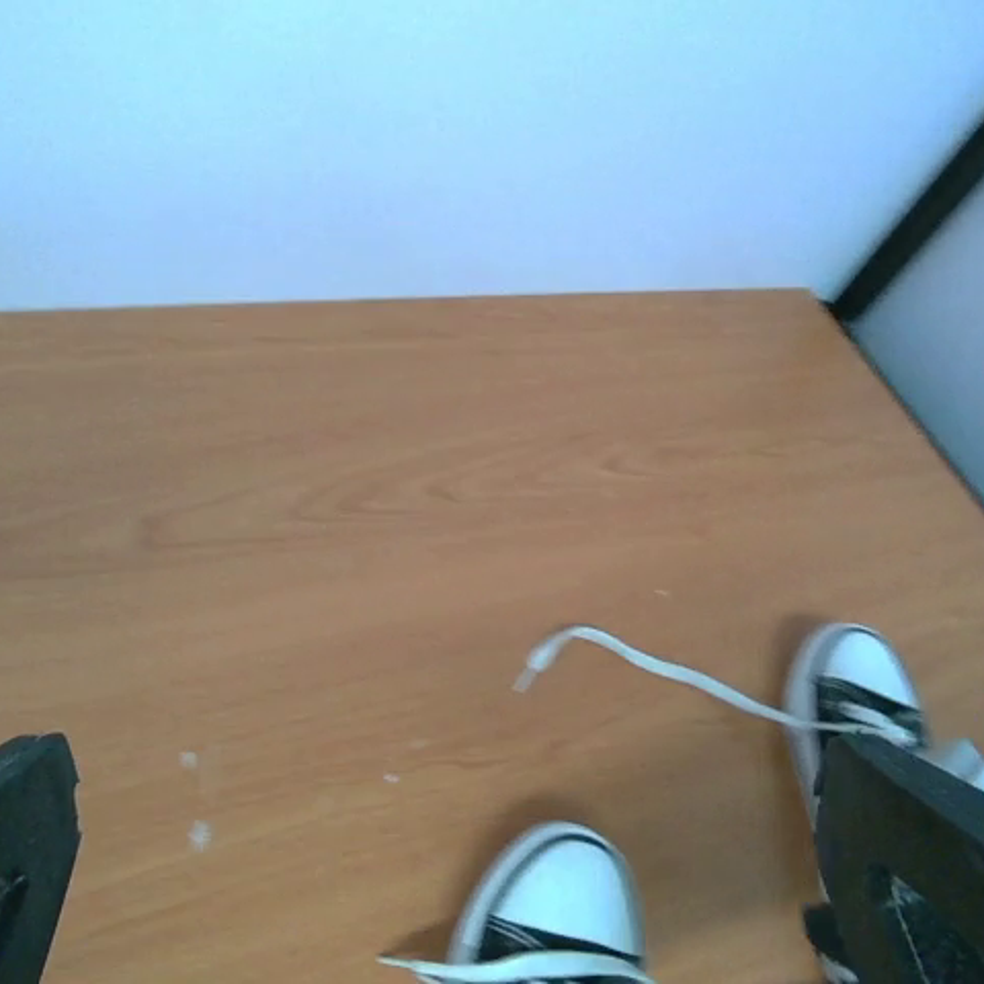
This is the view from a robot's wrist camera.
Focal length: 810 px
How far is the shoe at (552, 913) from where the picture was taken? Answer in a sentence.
The depth of the shoe at (552, 913) is 37.4 cm.
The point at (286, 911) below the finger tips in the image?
Yes.
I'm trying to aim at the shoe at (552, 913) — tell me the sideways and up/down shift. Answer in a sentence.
Depth aside, aligning with the shoe at (552, 913) needs a move of 5.0 cm to the right and 26.4 cm down.
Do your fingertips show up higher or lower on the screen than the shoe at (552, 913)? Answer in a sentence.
In the image, the fingertips appear higher than the shoe at (552, 913).
